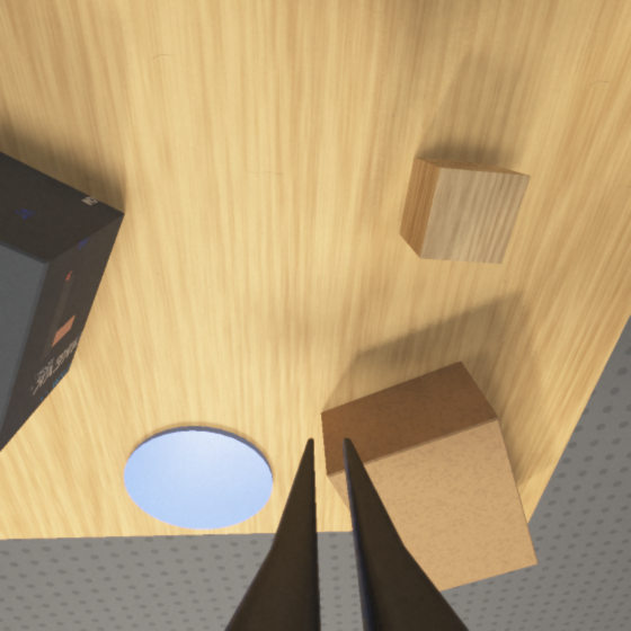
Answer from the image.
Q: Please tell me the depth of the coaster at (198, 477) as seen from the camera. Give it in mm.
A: 230 millimetres
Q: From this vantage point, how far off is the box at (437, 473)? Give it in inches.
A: 7.1 inches
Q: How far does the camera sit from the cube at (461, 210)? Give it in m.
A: 0.134 metres
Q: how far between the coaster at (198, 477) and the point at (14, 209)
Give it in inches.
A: 6.8 inches
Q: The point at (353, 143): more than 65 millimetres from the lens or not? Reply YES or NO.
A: YES
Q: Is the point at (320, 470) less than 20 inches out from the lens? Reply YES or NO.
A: YES
